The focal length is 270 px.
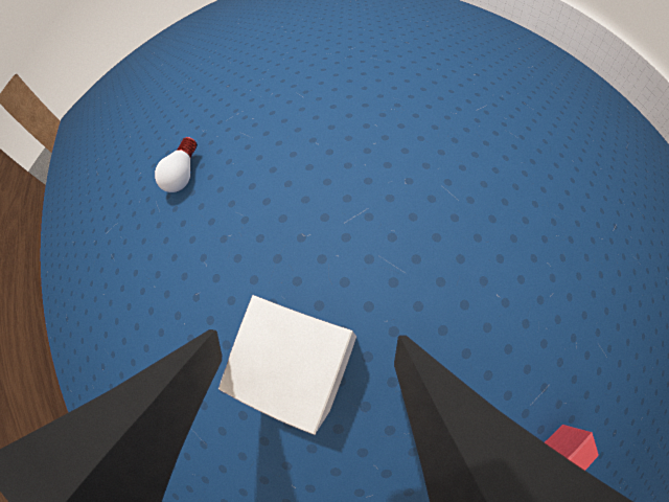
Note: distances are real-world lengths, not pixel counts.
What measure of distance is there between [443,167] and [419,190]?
0.032 metres

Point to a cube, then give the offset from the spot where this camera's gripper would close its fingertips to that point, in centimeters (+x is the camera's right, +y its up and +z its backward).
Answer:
(286, 364), offset (-0.8, -0.6, 0.3)

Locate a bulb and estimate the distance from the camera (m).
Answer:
(176, 167), 0.188 m

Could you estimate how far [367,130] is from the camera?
0.210m

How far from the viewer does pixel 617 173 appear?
0.548ft

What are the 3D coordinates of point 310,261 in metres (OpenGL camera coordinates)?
(-0.015, -0.007, -0.172)

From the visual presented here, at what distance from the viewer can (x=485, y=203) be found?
173 mm

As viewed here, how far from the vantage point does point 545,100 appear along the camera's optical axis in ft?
0.694

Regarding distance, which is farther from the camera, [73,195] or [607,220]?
[73,195]

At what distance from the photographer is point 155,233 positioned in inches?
7.84

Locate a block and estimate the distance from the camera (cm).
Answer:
[562, 439], 9.2 cm

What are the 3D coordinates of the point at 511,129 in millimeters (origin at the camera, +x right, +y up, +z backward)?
(171, 117, -197)

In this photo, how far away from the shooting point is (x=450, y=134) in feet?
0.655

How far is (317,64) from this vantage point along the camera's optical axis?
0.861 ft

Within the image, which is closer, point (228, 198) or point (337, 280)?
point (337, 280)

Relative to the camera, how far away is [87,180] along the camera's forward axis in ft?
0.850

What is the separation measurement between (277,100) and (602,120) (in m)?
0.430

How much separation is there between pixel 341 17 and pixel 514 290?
46.9 cm

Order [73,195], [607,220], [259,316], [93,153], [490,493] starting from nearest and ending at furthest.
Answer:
[490,493] < [259,316] < [607,220] < [73,195] < [93,153]

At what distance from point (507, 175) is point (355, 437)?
22.1 cm
